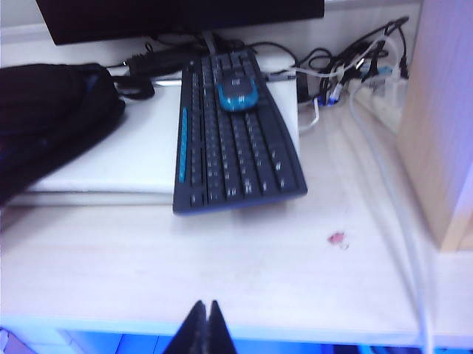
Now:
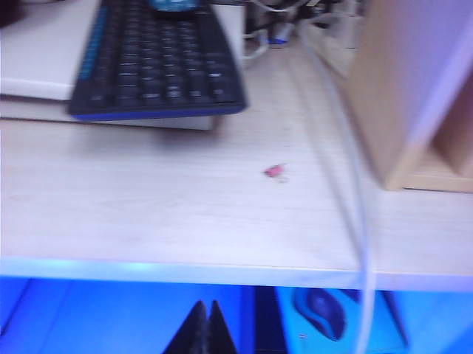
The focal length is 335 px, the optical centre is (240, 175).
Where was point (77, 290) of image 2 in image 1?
hidden
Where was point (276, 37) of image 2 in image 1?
[329, 97]
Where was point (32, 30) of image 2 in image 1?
[134, 132]
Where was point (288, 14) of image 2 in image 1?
[338, 77]
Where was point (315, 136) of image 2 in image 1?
[372, 198]
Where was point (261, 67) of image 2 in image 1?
[317, 131]
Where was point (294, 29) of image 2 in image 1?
[344, 89]
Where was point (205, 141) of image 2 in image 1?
[275, 213]
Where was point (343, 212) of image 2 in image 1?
[402, 275]
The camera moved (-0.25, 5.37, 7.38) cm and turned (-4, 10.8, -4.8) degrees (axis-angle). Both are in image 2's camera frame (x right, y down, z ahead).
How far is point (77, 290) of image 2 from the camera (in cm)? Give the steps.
Same point in image 1: hidden, so can't triangulate
Estimated depth ≈ 96.6 cm
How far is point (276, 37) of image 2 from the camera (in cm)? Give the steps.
Same point in image 1: (329, 97)
Lens distortion: small
With the camera's turn undone = (329, 97) rotated by (4, -10.8, 4.8) degrees = (272, 80)
Disparity in y = 80 − 37 = 43 px
Pixels from centre = 80 − 175 = -95 px
Depth = (focal length × move down − pixels from centre × move ahead) ÷ disparity = (335 × 5.37 − (-95) × 7.38) ÷ 43 = (1798.95 − (-701.1)) ÷ 43 = 2500.05 ÷ 43 = 58.1 cm
